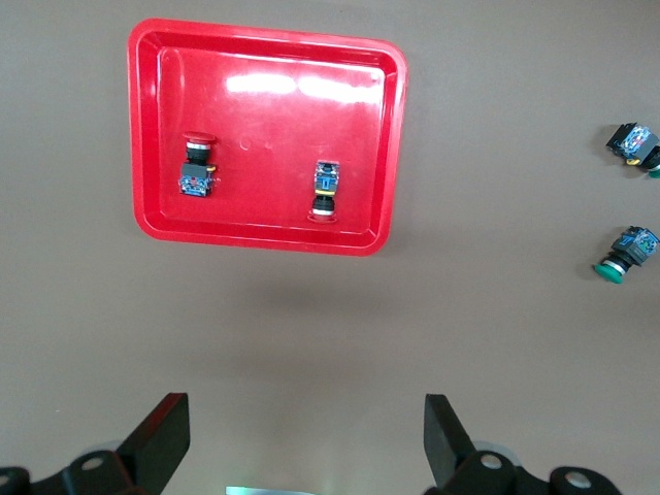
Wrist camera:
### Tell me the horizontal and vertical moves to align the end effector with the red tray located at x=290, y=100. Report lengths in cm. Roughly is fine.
4 to the left and 22 up

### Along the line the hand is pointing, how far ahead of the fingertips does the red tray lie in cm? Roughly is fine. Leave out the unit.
36

